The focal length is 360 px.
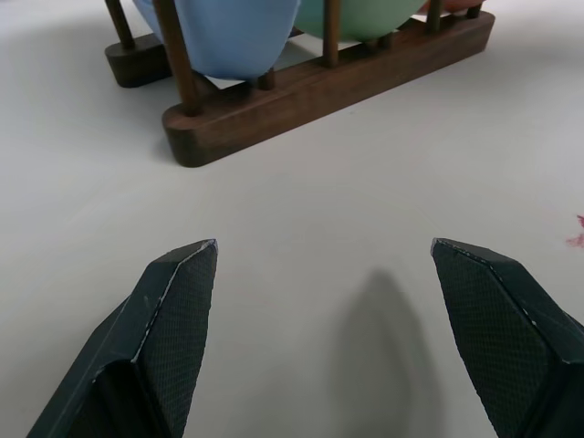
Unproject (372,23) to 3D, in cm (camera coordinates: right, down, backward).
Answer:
(3.9, -9.6, -17.3)

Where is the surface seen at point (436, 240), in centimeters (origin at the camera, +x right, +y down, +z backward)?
(4.3, 0.6, -10.6)

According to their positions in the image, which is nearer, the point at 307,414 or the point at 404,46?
the point at 307,414

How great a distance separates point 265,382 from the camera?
91mm

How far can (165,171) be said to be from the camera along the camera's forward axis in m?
0.15

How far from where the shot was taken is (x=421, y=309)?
10.7 cm

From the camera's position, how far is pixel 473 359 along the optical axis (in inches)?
3.20

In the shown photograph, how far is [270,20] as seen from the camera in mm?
130

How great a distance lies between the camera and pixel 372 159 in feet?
0.52

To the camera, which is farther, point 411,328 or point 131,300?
point 411,328

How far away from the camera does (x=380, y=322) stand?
0.10m

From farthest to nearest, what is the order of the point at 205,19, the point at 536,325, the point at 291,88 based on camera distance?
the point at 291,88
the point at 205,19
the point at 536,325

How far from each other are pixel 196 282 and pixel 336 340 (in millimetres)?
43

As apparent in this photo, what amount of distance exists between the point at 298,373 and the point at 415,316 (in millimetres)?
38

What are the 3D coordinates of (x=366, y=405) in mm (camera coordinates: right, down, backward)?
(19, 46, -89)

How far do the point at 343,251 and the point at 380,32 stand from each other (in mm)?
126

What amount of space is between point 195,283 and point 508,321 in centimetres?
6.6

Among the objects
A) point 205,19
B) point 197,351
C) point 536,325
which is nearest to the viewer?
point 536,325

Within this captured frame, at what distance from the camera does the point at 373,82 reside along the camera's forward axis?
0.19m

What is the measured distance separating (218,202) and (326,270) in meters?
0.05

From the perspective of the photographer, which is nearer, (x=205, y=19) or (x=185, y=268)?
(x=185, y=268)

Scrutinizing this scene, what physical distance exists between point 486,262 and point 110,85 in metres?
0.21

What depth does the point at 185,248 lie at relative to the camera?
0.298 ft
